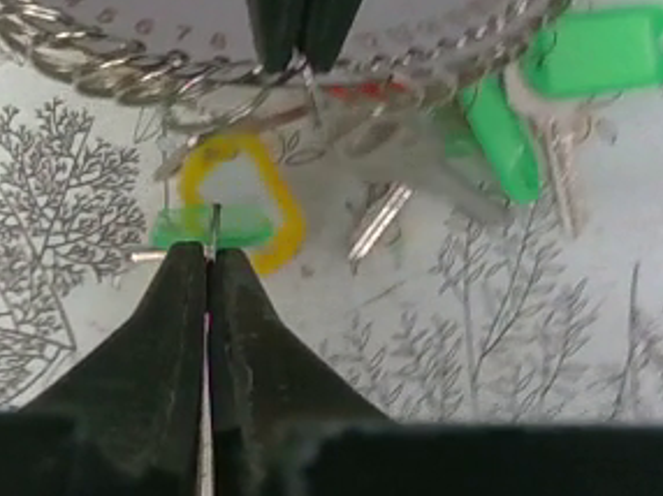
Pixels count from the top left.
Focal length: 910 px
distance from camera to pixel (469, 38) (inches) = 7.2
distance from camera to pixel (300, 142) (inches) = 9.1
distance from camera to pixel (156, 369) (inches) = 3.6
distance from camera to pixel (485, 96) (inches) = 9.0
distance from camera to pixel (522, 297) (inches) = 9.7
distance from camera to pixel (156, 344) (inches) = 3.9
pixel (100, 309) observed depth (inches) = 8.7
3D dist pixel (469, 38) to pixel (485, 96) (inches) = 1.9
